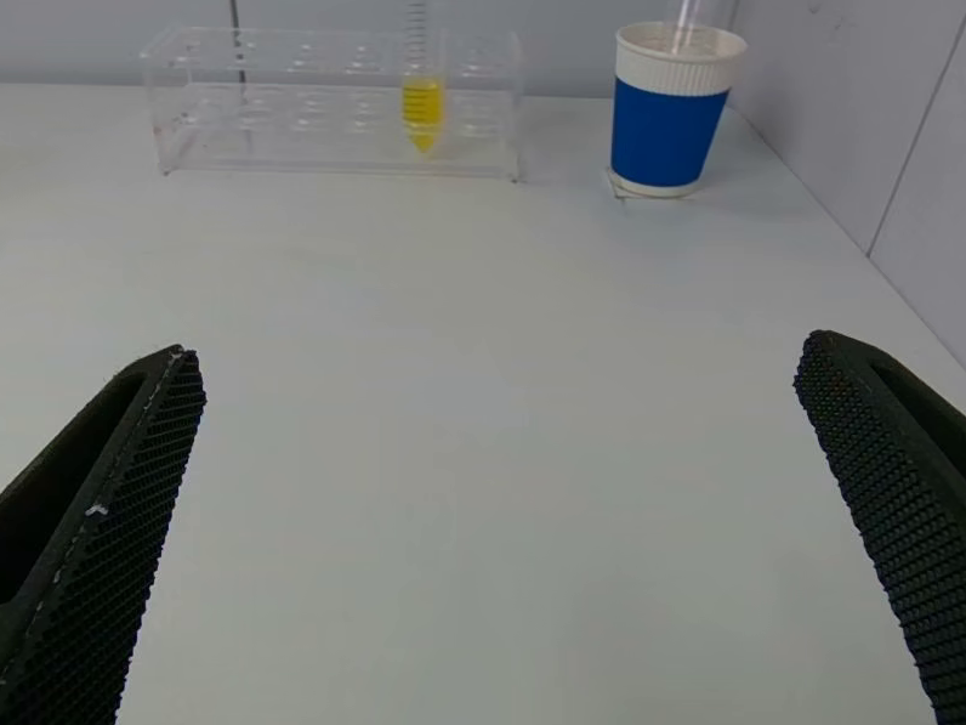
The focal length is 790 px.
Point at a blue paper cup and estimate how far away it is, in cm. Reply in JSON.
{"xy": [672, 86], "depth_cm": 45.4}
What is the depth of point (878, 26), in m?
0.442
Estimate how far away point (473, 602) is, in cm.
25.6
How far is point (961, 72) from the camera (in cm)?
37.0
